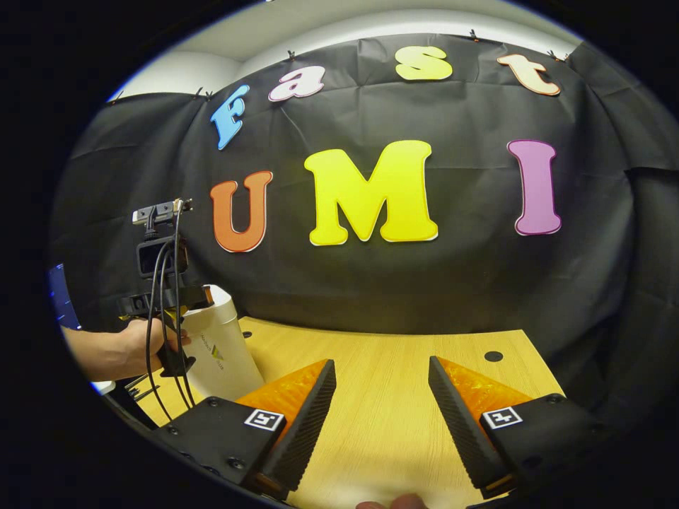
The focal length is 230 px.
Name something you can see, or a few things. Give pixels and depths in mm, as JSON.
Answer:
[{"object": "bin", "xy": [223, 349], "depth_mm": 410}, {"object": "wooden table", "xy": [382, 395], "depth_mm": 421}]

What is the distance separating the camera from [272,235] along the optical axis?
28.64 inches

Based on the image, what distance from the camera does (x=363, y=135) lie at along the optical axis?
22.73 inches

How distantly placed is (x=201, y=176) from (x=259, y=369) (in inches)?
35.74

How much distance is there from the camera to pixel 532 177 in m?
0.41

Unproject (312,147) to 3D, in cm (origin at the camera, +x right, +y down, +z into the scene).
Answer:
(-10.0, -37.9, 63.9)

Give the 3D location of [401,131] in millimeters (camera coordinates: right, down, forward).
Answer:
(155, -396, 535)

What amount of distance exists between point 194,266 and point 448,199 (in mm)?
1088

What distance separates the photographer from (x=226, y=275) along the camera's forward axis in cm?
84.7

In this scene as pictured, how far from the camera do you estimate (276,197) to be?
2.295 feet

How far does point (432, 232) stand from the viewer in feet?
1.80

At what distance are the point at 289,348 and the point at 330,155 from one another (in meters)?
0.69

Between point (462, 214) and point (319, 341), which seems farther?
point (319, 341)

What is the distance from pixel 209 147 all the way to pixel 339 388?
1.17 meters

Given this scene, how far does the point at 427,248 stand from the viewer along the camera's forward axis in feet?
1.85

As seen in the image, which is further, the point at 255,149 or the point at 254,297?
the point at 254,297

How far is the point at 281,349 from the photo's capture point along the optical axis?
26.11 inches

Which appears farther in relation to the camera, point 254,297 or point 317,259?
point 254,297
